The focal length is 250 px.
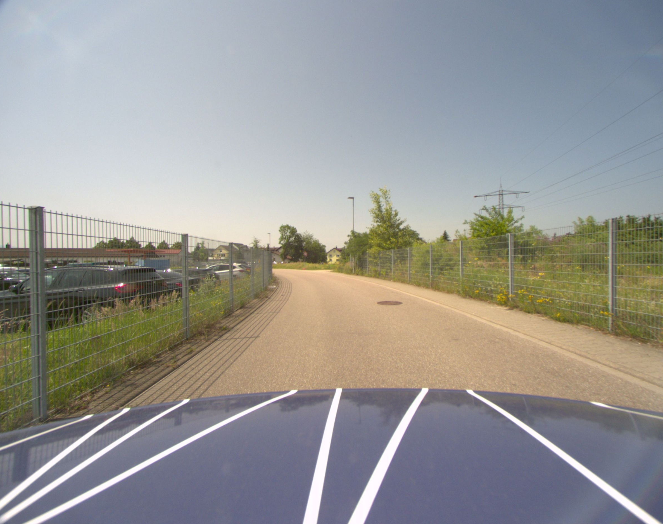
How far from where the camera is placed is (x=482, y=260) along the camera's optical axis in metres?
15.8

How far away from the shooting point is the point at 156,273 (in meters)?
4.29

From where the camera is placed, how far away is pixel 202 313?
5943mm

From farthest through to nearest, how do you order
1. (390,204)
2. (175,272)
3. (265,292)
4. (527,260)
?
1. (390,204)
2. (527,260)
3. (265,292)
4. (175,272)

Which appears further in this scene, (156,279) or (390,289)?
(390,289)

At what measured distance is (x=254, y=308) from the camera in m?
8.98

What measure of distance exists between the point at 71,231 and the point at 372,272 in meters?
18.9

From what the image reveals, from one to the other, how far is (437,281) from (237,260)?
27.6 feet

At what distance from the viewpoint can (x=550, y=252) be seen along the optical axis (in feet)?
50.7

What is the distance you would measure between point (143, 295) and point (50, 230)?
156 cm

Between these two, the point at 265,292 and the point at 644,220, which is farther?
the point at 644,220

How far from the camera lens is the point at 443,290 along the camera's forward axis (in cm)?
1091

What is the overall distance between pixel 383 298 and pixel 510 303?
4832 millimetres

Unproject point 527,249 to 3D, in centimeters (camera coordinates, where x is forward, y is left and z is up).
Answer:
(1726, -1370, 85)

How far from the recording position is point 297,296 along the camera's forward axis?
11838 millimetres

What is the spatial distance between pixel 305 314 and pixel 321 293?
4694 millimetres

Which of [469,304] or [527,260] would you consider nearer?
[469,304]

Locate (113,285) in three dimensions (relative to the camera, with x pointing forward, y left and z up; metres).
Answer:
(3.46, 2.87, -0.31)

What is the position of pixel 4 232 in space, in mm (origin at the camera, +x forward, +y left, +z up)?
(2370, 2912, 261)

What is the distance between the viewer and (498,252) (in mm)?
16255

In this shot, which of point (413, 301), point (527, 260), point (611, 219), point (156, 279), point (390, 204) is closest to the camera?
point (156, 279)

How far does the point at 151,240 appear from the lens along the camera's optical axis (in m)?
4.15

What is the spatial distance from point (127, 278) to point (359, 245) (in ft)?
65.9
